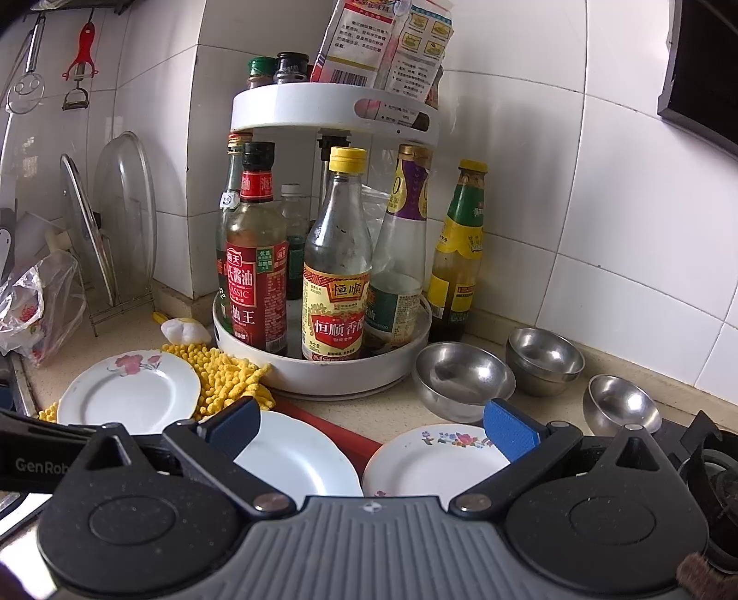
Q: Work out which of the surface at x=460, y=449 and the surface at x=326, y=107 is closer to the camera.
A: the surface at x=326, y=107
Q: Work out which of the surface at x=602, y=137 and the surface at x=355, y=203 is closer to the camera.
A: the surface at x=355, y=203
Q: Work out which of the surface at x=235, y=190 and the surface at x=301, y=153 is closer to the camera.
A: the surface at x=235, y=190
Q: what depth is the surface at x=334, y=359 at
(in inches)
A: roughly 13.4 inches
